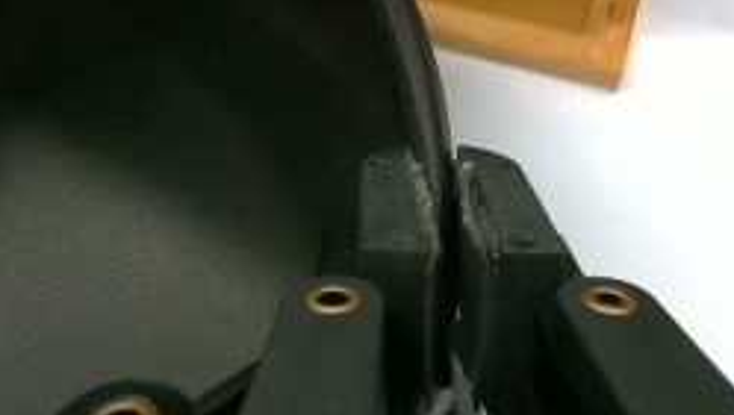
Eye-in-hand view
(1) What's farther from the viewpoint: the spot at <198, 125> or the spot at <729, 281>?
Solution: spot at <729, 281>
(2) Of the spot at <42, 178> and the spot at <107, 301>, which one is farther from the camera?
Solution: spot at <42, 178>
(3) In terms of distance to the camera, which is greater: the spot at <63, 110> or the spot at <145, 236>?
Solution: spot at <63, 110>
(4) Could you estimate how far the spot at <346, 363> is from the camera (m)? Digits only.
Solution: 0.062
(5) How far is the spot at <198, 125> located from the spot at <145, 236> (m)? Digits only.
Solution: 0.032
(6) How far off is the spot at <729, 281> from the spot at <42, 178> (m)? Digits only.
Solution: 0.197
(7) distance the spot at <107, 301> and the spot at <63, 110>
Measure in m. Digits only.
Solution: 0.061
